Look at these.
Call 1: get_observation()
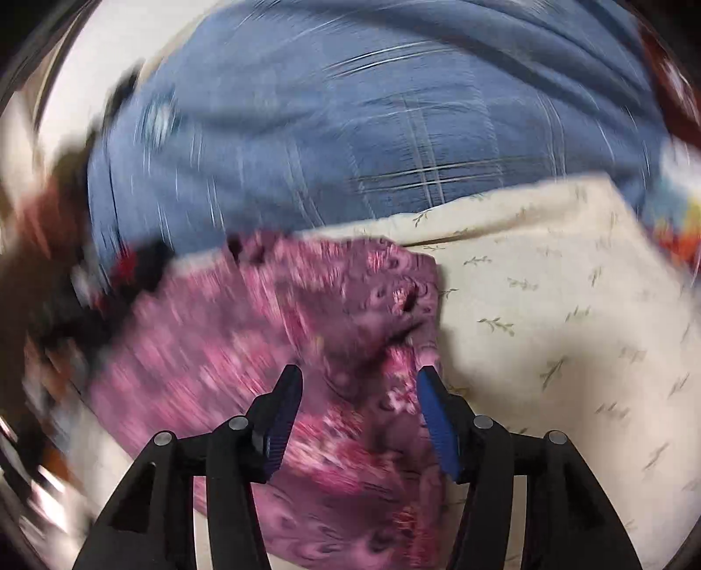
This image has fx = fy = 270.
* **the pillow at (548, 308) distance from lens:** 15.2 cm
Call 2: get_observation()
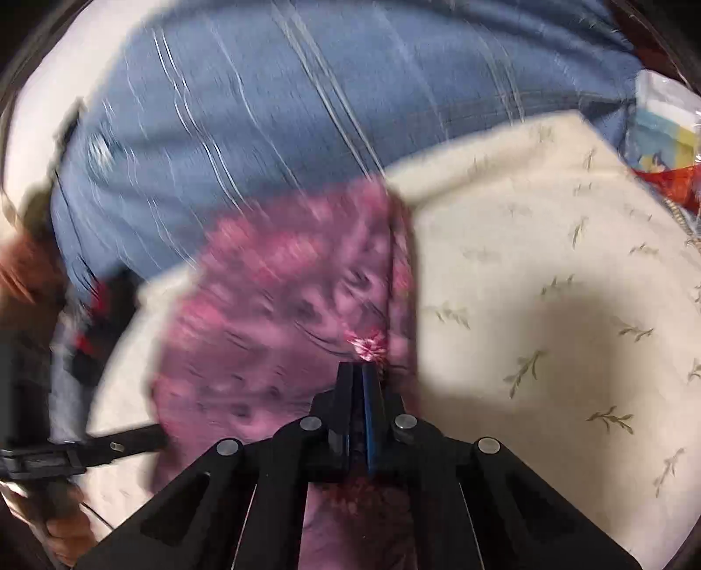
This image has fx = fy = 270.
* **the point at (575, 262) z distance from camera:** 11.2 cm
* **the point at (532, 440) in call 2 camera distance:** 8.0 cm
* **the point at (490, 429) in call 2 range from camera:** 9.2 cm
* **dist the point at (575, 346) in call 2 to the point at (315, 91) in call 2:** 26.7 cm
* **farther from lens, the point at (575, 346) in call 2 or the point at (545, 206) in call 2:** the point at (545, 206) in call 2
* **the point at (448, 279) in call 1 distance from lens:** 20.9 cm
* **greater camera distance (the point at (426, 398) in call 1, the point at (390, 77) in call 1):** the point at (390, 77) in call 1
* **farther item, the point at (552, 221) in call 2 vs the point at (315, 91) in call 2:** the point at (315, 91) in call 2
